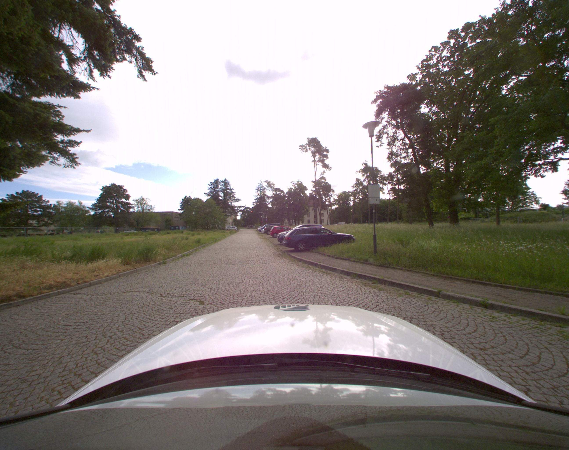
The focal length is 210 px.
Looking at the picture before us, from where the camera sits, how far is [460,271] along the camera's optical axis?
571cm

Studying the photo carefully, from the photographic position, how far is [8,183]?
6.35 m

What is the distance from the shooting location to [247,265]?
849 centimetres

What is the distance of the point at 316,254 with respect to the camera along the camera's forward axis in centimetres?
1089

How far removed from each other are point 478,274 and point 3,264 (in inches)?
591

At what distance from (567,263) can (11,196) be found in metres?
126

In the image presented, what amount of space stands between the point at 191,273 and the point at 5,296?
13.2ft

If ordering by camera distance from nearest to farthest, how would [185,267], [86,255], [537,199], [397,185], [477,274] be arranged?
[477,274]
[185,267]
[86,255]
[397,185]
[537,199]

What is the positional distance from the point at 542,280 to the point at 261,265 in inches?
302

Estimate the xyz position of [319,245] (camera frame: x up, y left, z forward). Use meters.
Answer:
(-1.23, -1.82, 12.39)

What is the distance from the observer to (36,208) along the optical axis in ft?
253

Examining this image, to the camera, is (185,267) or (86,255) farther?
(86,255)

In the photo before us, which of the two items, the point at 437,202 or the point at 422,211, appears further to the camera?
the point at 437,202

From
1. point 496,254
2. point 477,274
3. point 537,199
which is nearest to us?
point 477,274

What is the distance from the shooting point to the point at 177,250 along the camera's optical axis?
1356 cm

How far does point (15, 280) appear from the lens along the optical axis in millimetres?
5732

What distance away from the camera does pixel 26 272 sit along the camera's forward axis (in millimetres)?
6774

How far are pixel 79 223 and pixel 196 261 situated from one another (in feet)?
332

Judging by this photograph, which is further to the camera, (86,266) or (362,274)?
(86,266)

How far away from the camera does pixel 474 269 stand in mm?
5677

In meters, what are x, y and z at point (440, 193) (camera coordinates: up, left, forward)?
(4.08, -20.55, 28.87)

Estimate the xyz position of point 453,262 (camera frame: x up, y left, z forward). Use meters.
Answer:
(-1.10, -4.79, 6.19)

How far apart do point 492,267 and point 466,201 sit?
108ft
